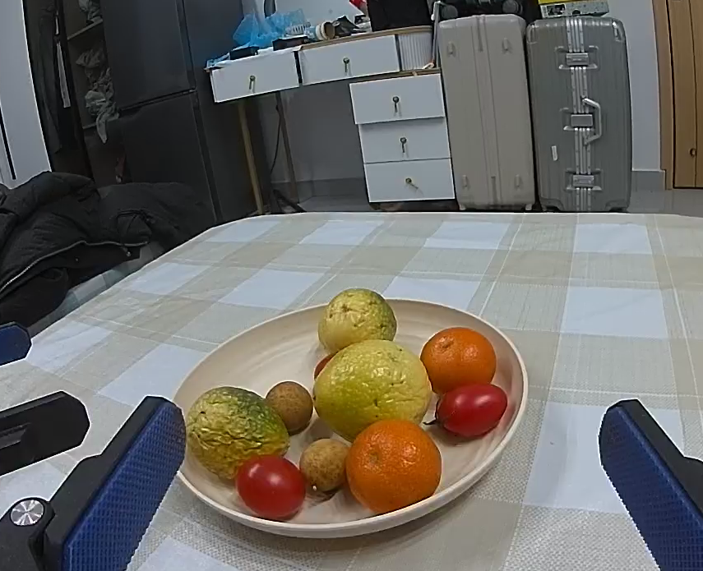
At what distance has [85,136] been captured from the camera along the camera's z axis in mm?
2730

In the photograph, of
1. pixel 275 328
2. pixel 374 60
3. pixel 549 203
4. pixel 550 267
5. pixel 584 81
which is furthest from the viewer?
pixel 374 60

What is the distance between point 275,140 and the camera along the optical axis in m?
2.656

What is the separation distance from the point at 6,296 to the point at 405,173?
1479 millimetres

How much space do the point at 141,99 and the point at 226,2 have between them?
27.35 inches

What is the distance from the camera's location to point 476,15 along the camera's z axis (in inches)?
57.50

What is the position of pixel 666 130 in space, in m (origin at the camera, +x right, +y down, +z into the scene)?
(1.445, -0.714, 1.922)

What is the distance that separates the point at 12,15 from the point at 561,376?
3762mm

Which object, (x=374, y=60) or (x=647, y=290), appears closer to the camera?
(x=647, y=290)

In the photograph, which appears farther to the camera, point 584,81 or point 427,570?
point 584,81

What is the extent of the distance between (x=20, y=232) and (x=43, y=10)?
286.5cm

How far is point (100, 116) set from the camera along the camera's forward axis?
8.525ft

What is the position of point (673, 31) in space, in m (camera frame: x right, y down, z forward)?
(1.441, -1.150, 1.726)

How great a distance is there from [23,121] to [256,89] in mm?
1894

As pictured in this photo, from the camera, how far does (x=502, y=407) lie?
0.239m

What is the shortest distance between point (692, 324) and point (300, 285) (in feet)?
1.118

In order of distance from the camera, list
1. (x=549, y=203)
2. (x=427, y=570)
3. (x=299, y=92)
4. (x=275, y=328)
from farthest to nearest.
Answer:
(x=299, y=92) → (x=549, y=203) → (x=275, y=328) → (x=427, y=570)

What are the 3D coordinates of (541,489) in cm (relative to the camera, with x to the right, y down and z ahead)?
(8.6, 9.6, 20.9)

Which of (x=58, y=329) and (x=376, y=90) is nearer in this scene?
(x=58, y=329)

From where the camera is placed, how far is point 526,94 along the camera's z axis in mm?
1481

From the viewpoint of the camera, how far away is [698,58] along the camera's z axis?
1.728 metres

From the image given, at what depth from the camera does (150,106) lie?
7.860 ft

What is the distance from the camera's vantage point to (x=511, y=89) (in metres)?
1.496
